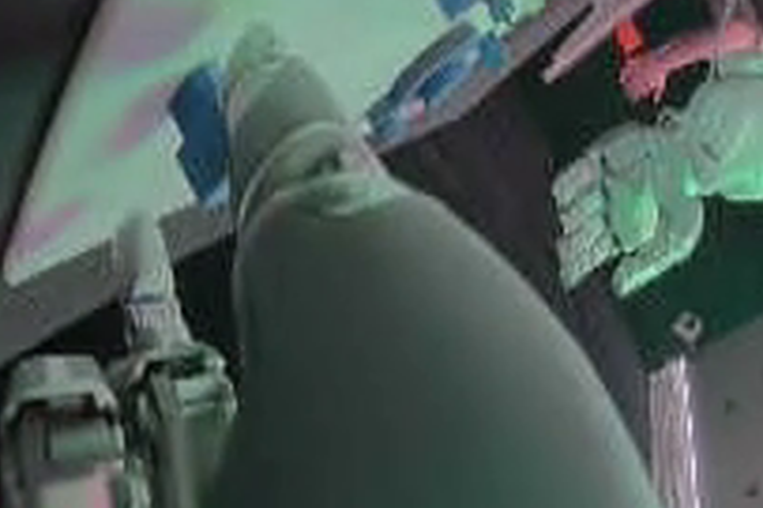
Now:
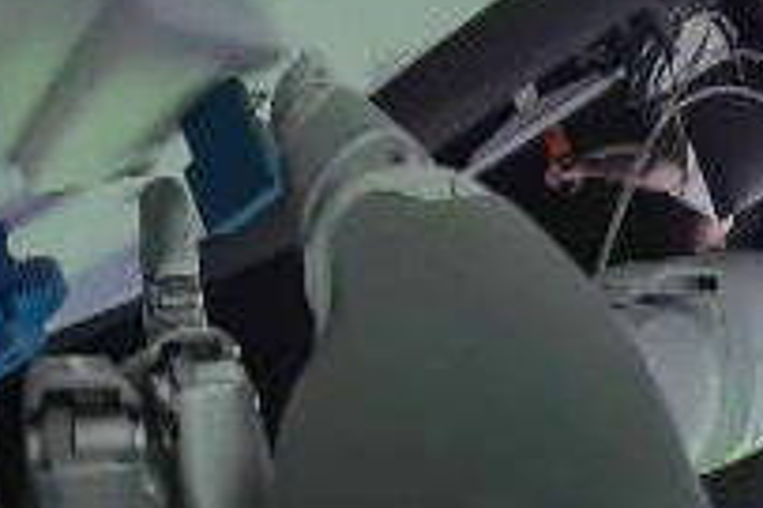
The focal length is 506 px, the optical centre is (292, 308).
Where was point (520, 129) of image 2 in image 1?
[597, 26]
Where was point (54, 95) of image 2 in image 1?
out of view
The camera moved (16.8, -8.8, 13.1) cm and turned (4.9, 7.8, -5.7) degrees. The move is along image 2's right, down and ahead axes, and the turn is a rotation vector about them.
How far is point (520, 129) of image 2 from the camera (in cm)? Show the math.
Same point in image 1: (597, 26)
Lens distortion: too large to triangulate
Estimated depth ≈ 143.2 cm
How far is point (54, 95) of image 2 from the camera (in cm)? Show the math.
Same point in image 1: out of view, so can't triangulate
Estimated depth ≈ 9.0 cm
